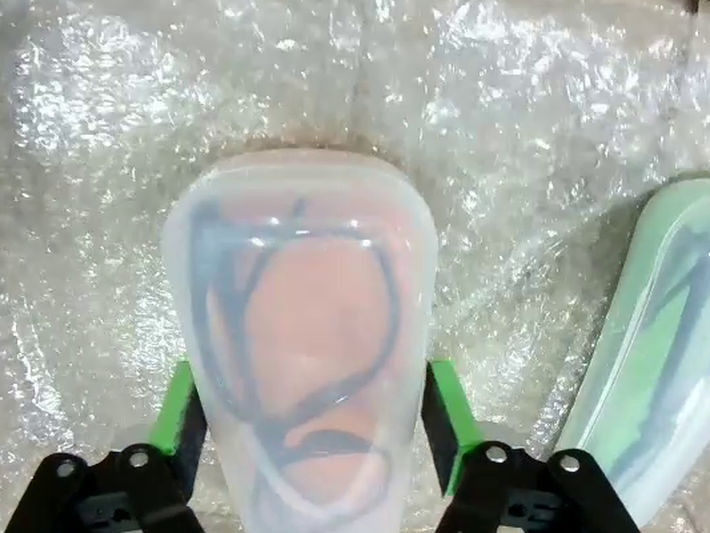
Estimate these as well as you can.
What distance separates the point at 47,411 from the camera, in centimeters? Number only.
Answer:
16.7
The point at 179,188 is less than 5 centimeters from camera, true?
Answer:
No.
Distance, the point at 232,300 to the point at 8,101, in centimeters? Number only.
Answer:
8.8
